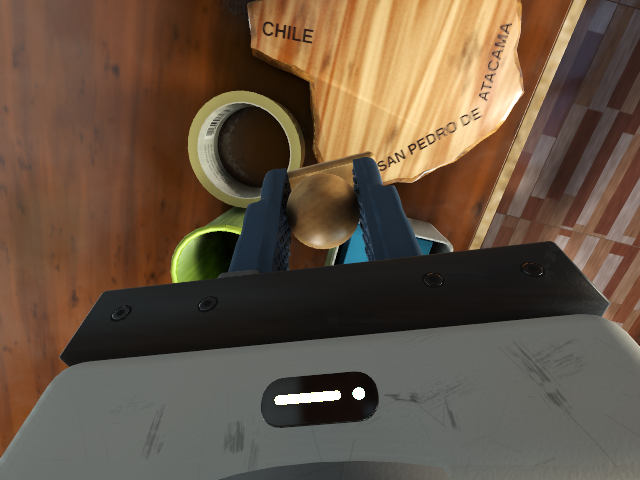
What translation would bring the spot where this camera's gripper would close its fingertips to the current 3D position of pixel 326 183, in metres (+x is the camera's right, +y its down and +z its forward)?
(0.002, 0.007, -0.034)

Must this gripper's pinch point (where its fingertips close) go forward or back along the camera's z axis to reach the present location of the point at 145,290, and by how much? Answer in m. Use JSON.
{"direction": "back", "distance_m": 0.080}

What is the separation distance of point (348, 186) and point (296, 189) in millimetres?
21

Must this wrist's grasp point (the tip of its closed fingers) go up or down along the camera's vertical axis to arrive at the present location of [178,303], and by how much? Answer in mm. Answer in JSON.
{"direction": "down", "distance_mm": 43}

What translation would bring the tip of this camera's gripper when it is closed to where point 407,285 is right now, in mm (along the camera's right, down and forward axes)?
(18, 39, -90)

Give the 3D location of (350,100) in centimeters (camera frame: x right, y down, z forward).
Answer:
(2.4, -11.2, 26.3)

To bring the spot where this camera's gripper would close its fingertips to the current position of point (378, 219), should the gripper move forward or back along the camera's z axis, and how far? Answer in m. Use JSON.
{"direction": "back", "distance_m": 0.049}

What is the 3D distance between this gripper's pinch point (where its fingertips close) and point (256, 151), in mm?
178

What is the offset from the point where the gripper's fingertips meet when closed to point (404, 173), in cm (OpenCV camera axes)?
(7.2, -2.8, 12.0)

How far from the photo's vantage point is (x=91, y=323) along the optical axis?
7.5cm

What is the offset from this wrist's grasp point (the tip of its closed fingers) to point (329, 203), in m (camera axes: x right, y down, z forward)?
(0.003, 0.015, -0.036)

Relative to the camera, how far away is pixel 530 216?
3.583ft

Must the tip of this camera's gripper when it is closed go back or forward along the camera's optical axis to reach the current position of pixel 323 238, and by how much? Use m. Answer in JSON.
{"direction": "back", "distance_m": 0.031}

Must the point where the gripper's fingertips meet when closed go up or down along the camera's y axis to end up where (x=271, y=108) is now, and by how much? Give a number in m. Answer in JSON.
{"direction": "up", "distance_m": 0.075}

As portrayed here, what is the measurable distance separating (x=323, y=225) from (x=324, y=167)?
6.2cm

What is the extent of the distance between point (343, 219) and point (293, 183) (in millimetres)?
62

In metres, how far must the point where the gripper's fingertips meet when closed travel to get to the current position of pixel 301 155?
0.123

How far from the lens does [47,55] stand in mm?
295

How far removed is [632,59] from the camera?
933 mm

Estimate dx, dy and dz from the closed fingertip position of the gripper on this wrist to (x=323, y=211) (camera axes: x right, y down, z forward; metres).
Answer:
(0.000, 0.018, -0.037)
